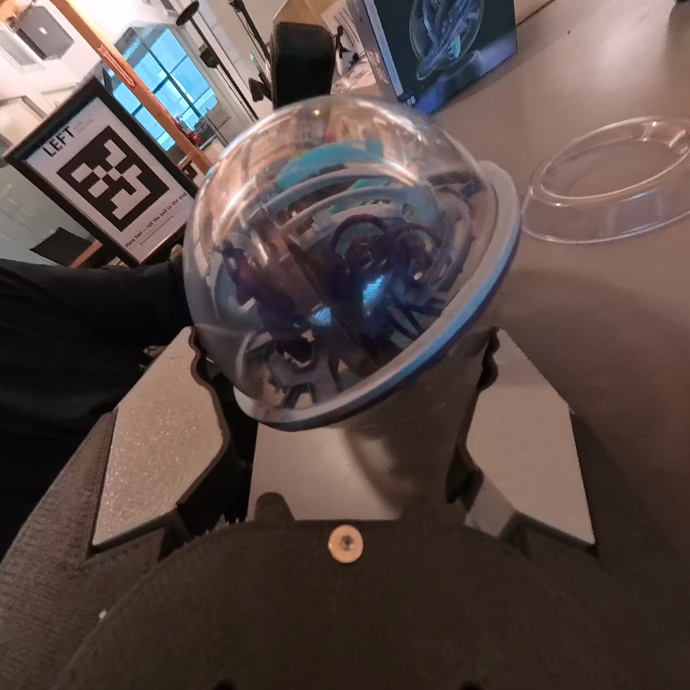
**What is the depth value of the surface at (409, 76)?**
That's 42.1 centimeters.

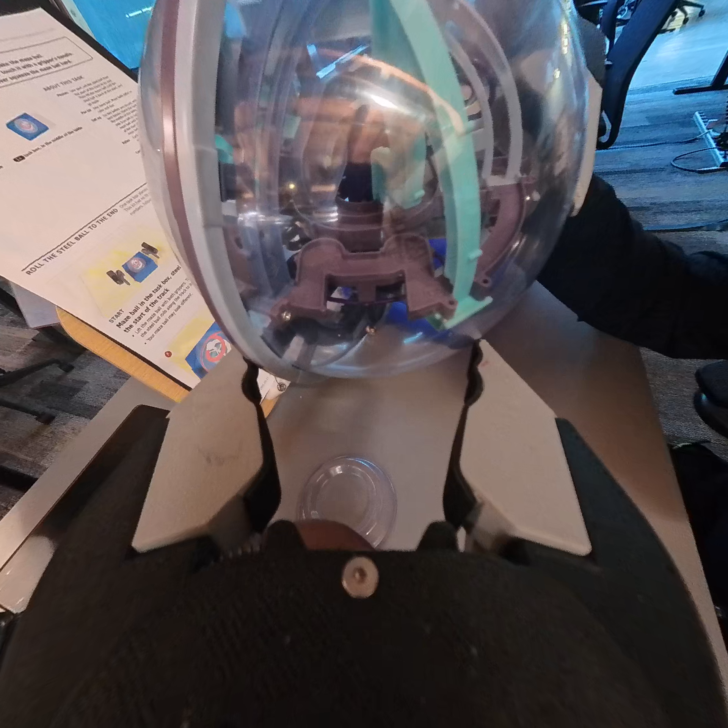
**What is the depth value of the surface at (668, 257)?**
That's 30.7 centimeters.

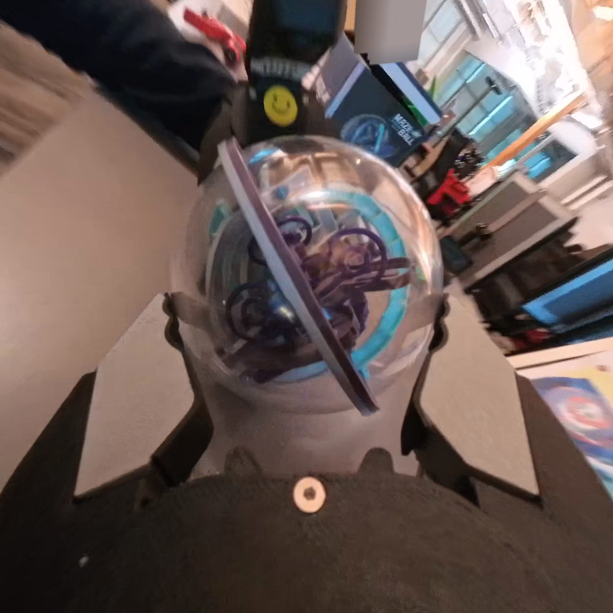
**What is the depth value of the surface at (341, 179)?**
That's 11.7 centimeters.

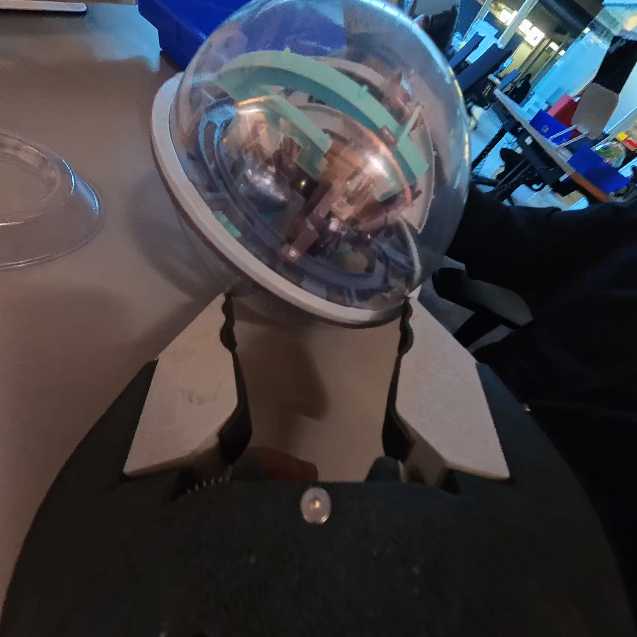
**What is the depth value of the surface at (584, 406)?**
That's 25.1 centimeters.

